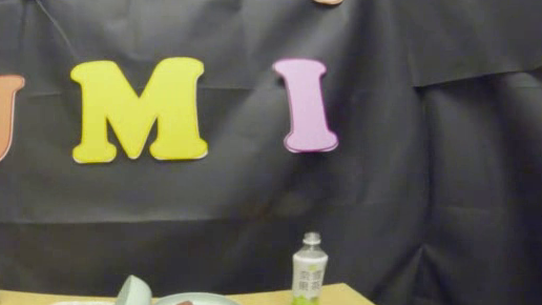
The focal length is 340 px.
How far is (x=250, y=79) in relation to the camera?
0.872 m

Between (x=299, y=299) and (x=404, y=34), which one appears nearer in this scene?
(x=299, y=299)

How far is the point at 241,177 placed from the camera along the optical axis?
2.714ft

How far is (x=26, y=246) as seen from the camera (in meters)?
0.619

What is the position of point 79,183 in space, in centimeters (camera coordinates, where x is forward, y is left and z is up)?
(68.8, 43.8, -7.7)

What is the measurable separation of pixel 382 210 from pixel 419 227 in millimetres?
184

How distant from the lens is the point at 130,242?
0.714m

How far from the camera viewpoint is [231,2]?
2.897 feet

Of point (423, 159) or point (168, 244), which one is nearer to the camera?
point (168, 244)

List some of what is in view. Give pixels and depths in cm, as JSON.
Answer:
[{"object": "bottle", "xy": [308, 270], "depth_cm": 53.9}]

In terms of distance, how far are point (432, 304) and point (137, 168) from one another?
102.2 centimetres

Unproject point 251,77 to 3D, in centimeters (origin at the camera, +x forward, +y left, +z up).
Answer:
(87.4, 4.2, 22.6)

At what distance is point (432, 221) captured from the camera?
992mm

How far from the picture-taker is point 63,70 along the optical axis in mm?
701

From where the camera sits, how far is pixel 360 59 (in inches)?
39.69

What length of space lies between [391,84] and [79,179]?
0.960 m

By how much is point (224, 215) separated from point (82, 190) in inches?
13.69

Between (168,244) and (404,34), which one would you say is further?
(404,34)
